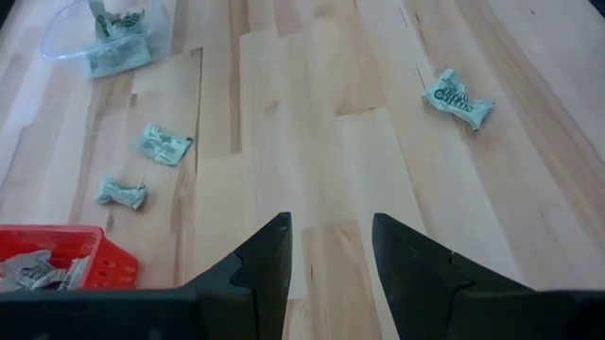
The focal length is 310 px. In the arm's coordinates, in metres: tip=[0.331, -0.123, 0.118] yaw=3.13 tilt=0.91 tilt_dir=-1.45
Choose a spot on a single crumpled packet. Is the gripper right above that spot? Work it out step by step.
Single crumpled packet: at (457, 97)
Spot straight below the gripper: (350, 286)
Offset right in the picture: about 0.095 m
Offset up in the picture: about 0.133 m
Picture right, in the arm's axes = (cos(yaw), sin(yaw)) = (cos(3.13), sin(3.13)) = (-1.000, 0.012)
Picture up, in the arm's axes = (-sin(yaw), cos(yaw)) = (-0.012, -1.000)
Move = offset right * picture right + offset up * picture up = 0.095 * (-1.000, 0.012) + 0.133 * (-0.012, -1.000) = (-0.097, -0.132) m
New position = tip + move = (0.331, -0.123) + (-0.097, -0.132) = (0.234, -0.255) m
Distance to move = sqrt((-0.097)^2 + (-0.132)^2) = 0.164 m
Lined up (within 0.02 m)? 0.164 >= 0.02, so no
